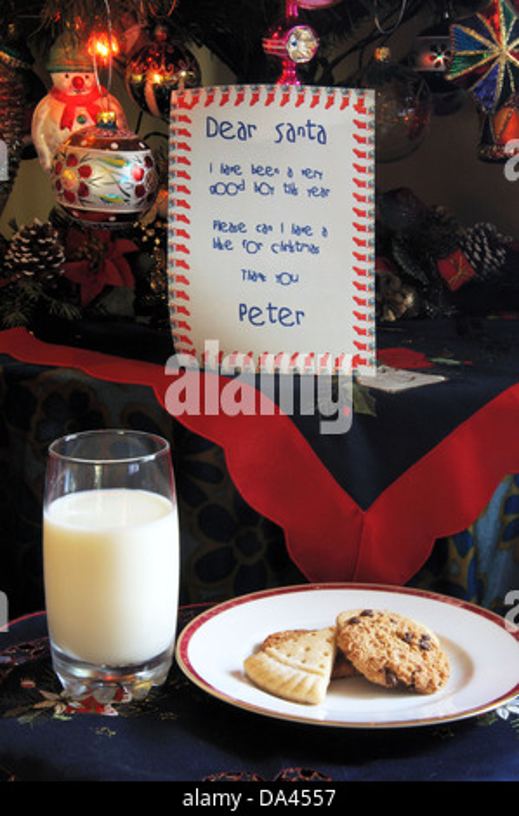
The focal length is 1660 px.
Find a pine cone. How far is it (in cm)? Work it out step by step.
Position in the image: (485, 249)
Edges: (476, 224), (495, 275)
Apparent span = sqrt((495 - 476)^2 + (275 - 224)^2) = 54 px
Real span: about 4.2 cm
Distance = focal length * real span / apparent span = 1660 * 4.2 / 54 = 129.1 cm
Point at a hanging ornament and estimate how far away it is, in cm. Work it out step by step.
Position in the image: (70, 99)
Edges: (45, 171), (85, 47)
Apparent span = sqrt((85 - 45)^2 + (171 - 47)^2) = 130 px
Real span: about 9.3 cm
Distance = focal length * real span / apparent span = 1660 * 9.3 / 130 = 118.8 cm
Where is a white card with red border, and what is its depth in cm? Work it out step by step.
Position in the image: (273, 228)
Edges: (266, 85), (280, 370)
Apparent span = sqrt((280 - 266)^2 + (370 - 85)^2) = 285 px
Real span: about 18.8 cm
Distance = focal length * real span / apparent span = 1660 * 18.8 / 285 = 109.5 cm
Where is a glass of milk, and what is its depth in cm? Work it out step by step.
Position in the image: (110, 561)
Edges: (110, 433), (110, 697)
Apparent span = 697 - 433 = 264 px
Real span: about 13.8 cm
Distance = focal length * real span / apparent span = 1660 * 13.8 / 264 = 86.8 cm
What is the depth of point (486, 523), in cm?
106.1
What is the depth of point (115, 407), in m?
1.085
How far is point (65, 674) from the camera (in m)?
0.874
